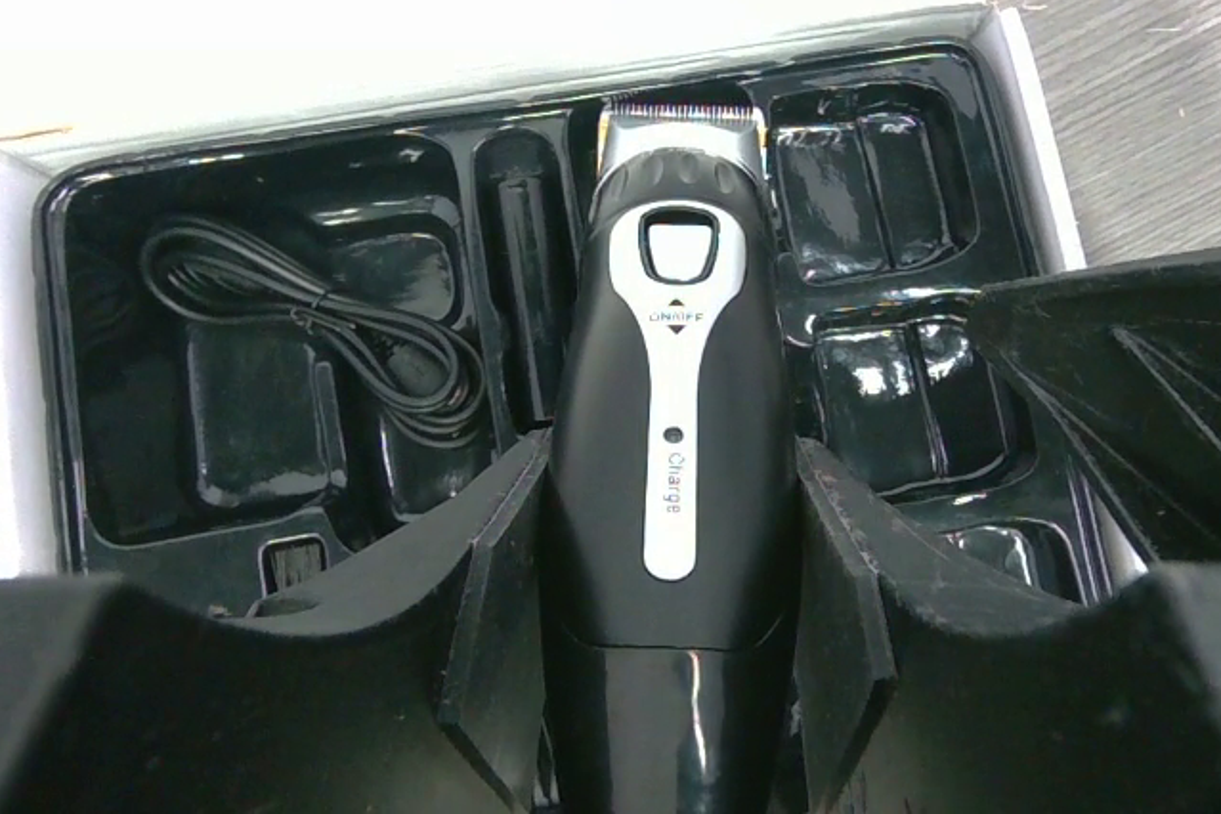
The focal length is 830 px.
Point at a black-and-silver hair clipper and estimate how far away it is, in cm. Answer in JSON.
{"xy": [669, 547], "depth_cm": 10.6}
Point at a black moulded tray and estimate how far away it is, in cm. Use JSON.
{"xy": [235, 469], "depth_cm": 22.7}
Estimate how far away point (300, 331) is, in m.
0.233
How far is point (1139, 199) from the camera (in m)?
0.285
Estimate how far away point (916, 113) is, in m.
0.236
